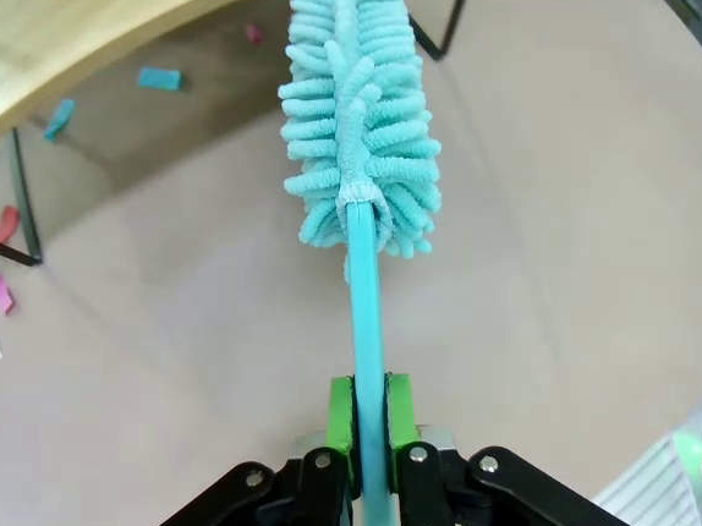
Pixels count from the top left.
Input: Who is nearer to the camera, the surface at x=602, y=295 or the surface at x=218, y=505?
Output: surface at x=218, y=505
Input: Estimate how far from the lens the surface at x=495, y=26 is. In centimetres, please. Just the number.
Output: 38.9
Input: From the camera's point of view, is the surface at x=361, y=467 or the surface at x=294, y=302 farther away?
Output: surface at x=294, y=302
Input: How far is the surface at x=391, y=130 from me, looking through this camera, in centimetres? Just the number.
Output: 15.6
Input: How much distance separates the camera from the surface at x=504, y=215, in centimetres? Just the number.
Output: 34.1
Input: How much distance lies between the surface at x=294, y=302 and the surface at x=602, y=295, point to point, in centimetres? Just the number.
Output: 25.1
